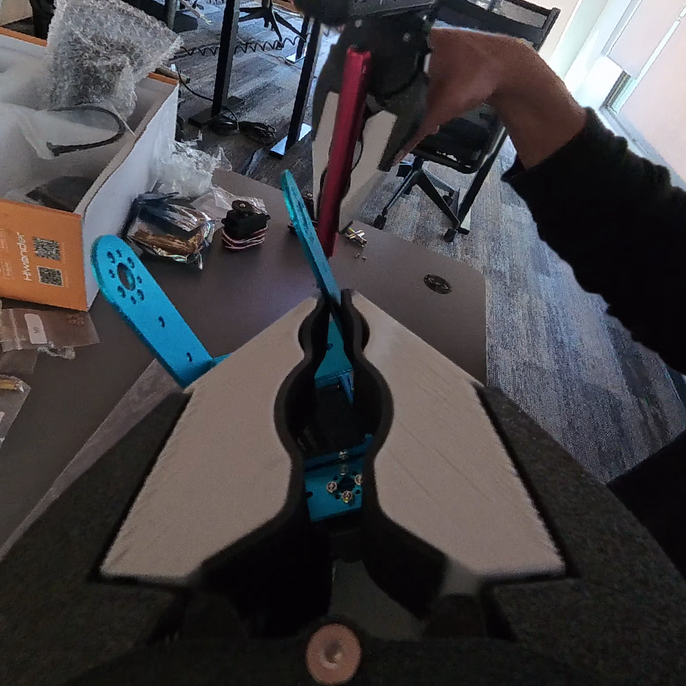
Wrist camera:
foreground pick, point (x=586, y=656) vs point (x=389, y=353)	Point (x=586, y=656)
real distance point (x=586, y=656) to point (x=25, y=26)	12.1 ft
true distance point (x=389, y=353) to point (x=613, y=87)	18.3 ft
camera depth of point (x=613, y=87)	14.7 ft
point (x=555, y=355) range from camera	6.4 ft
